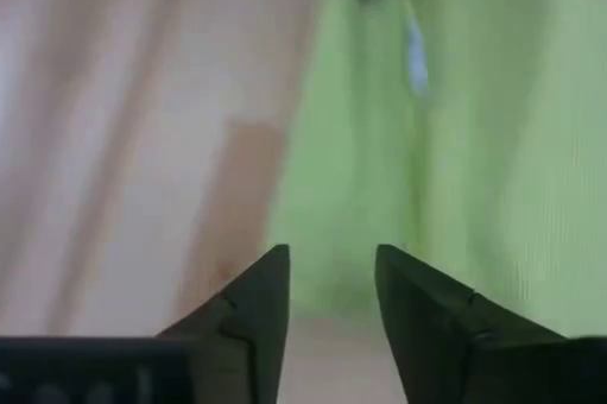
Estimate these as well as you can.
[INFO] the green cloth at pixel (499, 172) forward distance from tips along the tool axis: 0.045 m.
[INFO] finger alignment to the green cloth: Right by 0.067 m, up by 0.011 m.
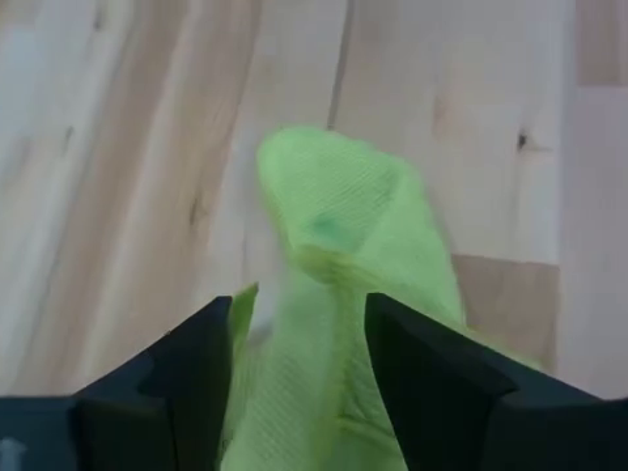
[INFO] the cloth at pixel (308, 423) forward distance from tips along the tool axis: 0.013 m.
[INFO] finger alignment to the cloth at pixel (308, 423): Right by 0.006 m, down by 0.048 m.
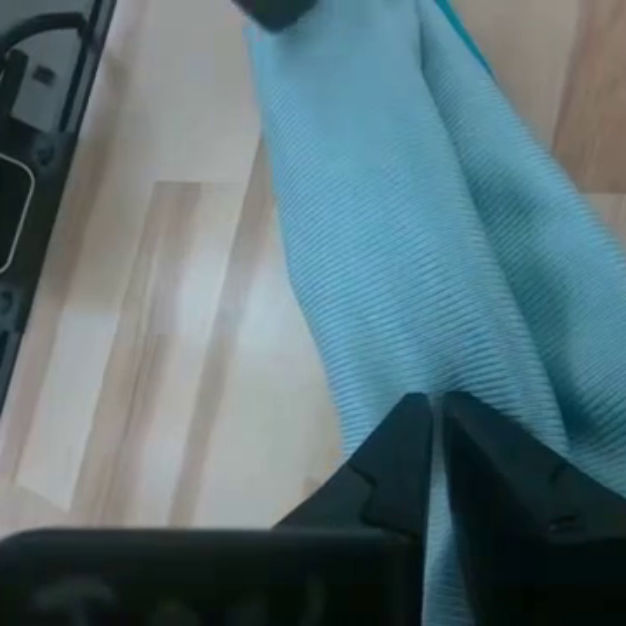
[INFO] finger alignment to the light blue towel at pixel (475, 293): Right by 0.007 m, up by 0.023 m.
